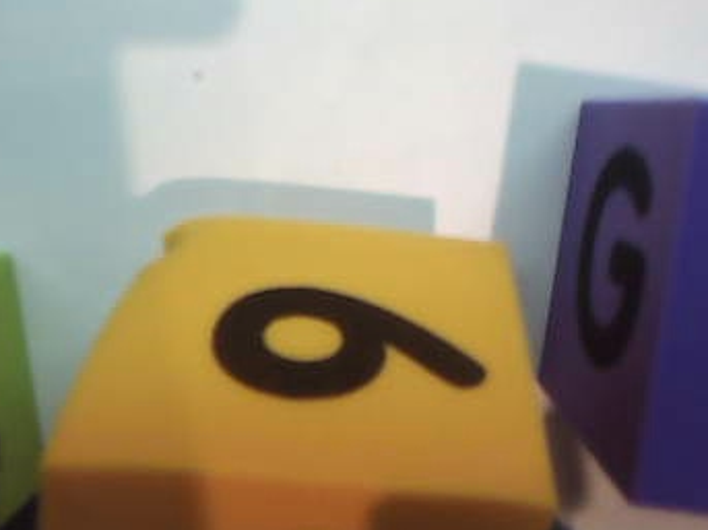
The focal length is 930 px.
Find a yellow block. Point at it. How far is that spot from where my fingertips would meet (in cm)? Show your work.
Where the fingertips would meet: at (289, 519), depth ≈ 9.5 cm
Yellow block: at (292, 384), depth ≈ 9.6 cm
Forward = object depth - fingertip depth = 9.6 - 9.5 = 0.1 cm
Right of the fingertips ≈ 0.0 cm
Down from the fingertips ≈ -1.3 cm
Straight-line distance = sqrt(forward^2 + right^2 + down^2) = sqrt(0.1^2 + 0.0^2 + (-1.3)^2) = 1.3 cm
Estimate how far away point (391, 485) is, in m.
0.09
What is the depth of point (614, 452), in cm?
12.2
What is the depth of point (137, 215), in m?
0.16
